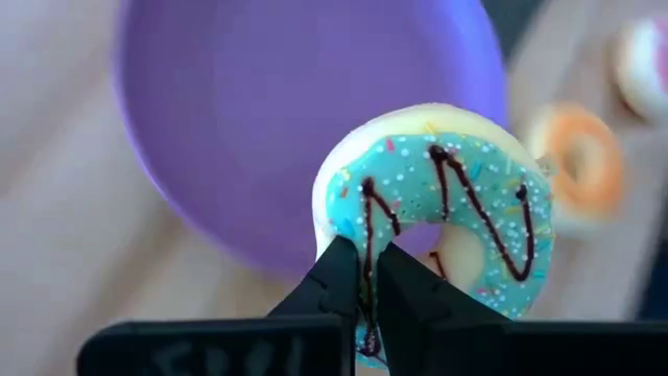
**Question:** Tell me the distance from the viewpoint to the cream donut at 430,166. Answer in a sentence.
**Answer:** The cream donut at 430,166 lies at roughly 0.095 m from the camera.

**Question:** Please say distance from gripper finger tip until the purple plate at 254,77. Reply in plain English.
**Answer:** Distance from the fingertips to the purple plate at 254,77: 0.117 m.

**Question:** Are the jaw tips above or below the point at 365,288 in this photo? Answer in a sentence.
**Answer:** In the photo, the jaw tips are above the point at 365,288.

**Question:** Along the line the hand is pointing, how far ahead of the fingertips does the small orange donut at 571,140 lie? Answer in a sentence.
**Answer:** Counting only the direction the gripper points, the small orange donut at 571,140 is ahead of the jaw tips by 0.130 m.

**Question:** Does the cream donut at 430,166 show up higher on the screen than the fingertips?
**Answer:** Yes.

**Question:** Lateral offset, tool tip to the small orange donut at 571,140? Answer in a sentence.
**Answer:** Centering the tool tip on the small orange donut at 571,140 calls for a sideways translation of 0.149 m to the right.

